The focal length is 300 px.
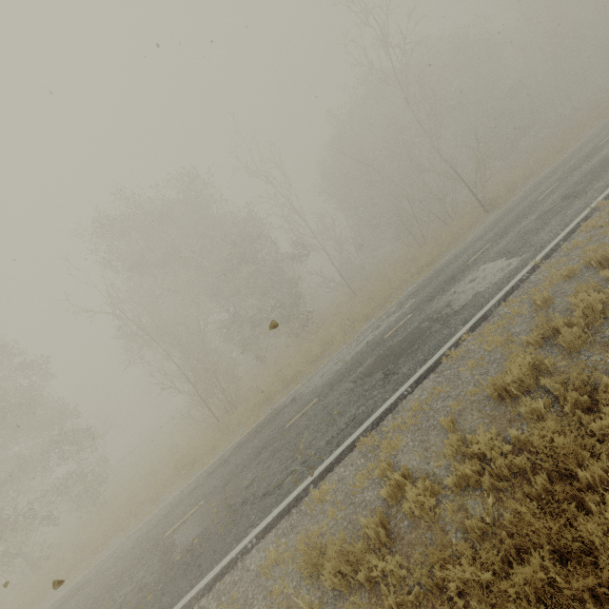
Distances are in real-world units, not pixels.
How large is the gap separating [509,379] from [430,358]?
3100 millimetres

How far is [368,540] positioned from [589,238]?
9305 mm

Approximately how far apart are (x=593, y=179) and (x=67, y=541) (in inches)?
1281

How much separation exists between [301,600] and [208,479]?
312 inches

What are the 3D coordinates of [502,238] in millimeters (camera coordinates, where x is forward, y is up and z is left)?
(12664, 2750, -8251)

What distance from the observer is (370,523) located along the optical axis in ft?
15.6

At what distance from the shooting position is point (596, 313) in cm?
554

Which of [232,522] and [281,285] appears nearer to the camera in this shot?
[232,522]

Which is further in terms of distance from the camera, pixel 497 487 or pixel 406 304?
pixel 406 304

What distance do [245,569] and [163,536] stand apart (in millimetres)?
5269

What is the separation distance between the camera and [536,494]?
3.79 metres

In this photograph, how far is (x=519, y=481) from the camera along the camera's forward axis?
4.17m

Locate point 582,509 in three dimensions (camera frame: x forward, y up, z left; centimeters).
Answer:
(345, -233, -316)

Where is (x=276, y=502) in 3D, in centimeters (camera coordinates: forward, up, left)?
(729, -475, 67)

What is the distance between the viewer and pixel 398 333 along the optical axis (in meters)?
11.3

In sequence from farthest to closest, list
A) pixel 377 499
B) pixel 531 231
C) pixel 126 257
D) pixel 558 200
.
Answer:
pixel 126 257, pixel 558 200, pixel 531 231, pixel 377 499

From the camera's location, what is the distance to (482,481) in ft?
14.3

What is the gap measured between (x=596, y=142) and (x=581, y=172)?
17.3ft

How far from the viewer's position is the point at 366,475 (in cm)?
614

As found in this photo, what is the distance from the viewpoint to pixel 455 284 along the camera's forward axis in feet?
38.3

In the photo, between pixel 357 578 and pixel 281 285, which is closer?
pixel 357 578

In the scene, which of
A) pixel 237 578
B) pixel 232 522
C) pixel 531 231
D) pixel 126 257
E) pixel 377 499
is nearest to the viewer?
pixel 377 499

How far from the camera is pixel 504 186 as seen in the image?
2283cm
